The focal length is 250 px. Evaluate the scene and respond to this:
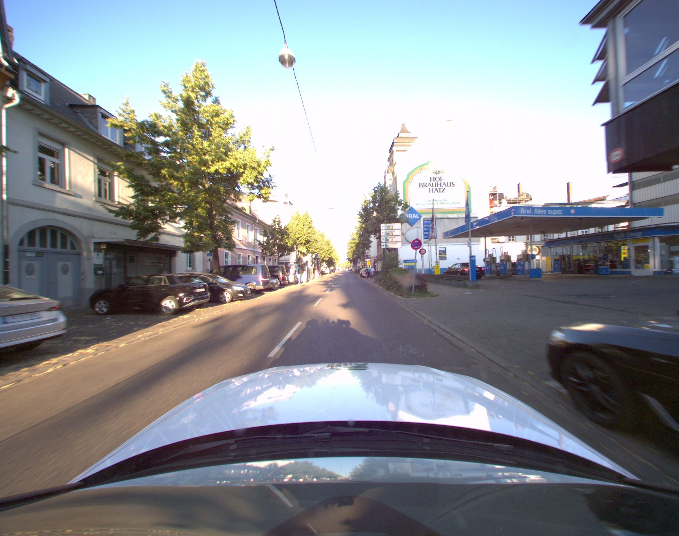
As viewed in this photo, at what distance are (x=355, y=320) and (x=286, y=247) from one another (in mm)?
22466

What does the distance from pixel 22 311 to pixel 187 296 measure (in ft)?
16.1

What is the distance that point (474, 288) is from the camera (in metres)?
14.2

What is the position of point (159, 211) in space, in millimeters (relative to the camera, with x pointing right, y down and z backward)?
(-9123, -2711, -12577)

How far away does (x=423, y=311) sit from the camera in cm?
839

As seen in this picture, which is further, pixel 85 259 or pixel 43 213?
pixel 85 259

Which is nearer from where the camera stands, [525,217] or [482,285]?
[482,285]

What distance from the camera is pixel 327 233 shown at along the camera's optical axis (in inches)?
3064

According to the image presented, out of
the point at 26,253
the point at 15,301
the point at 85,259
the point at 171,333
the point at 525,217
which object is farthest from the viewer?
the point at 525,217

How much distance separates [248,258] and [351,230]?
23.9 meters

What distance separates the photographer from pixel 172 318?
8.61 m

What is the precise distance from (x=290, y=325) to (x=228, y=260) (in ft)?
74.9

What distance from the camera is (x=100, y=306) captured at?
9.59 meters

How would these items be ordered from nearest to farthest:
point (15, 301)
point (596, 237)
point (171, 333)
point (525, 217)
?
point (15, 301)
point (171, 333)
point (525, 217)
point (596, 237)

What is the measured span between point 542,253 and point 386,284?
27.9 m

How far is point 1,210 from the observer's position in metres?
9.17

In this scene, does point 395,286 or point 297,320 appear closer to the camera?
point 297,320

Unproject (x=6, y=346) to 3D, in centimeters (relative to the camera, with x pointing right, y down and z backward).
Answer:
(-579, 136, -435)

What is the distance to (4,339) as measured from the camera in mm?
4276

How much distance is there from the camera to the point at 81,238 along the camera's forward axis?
470 inches

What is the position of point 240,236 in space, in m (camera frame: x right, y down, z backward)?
(-12.28, -3.48, -30.12)

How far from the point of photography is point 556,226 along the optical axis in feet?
66.4

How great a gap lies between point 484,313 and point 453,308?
1.16 m
